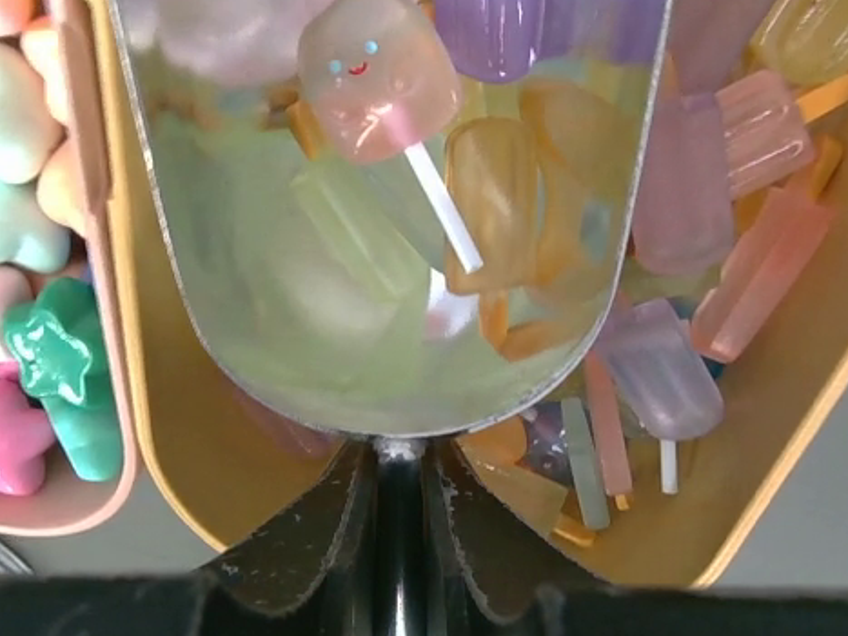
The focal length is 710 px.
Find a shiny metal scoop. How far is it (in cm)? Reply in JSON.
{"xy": [331, 298], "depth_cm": 10.3}
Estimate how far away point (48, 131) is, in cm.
11.7
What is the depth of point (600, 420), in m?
0.13
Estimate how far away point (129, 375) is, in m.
0.11
